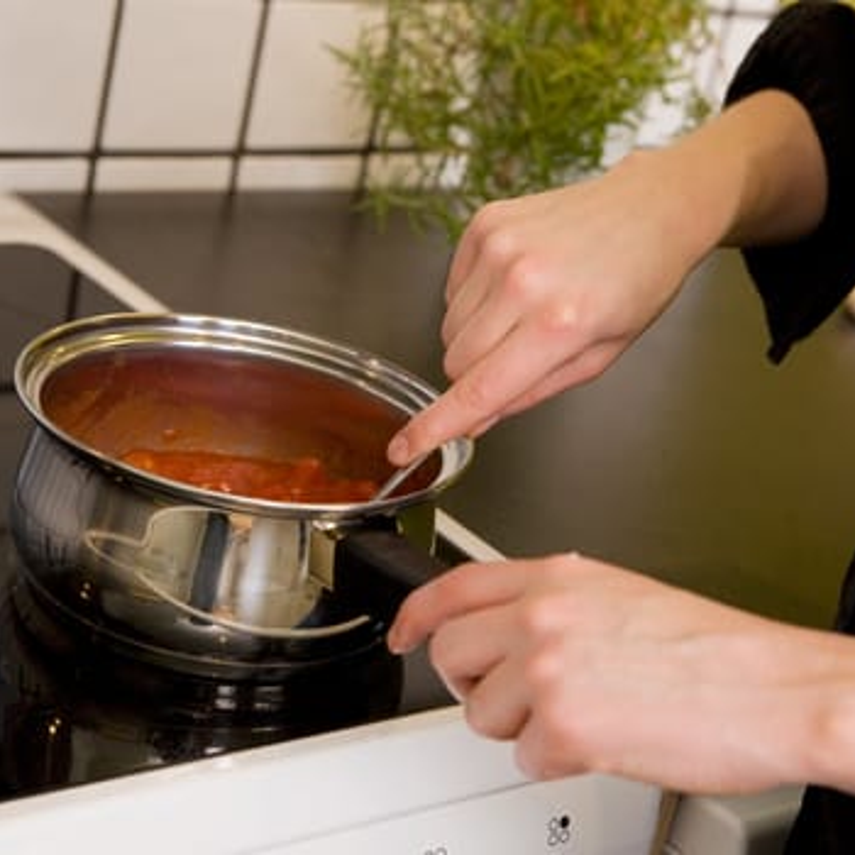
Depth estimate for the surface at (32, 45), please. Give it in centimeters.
151.7 cm

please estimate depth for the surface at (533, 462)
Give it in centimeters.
140.7 cm

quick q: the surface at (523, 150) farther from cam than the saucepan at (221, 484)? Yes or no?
yes

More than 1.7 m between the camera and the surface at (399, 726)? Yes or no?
no

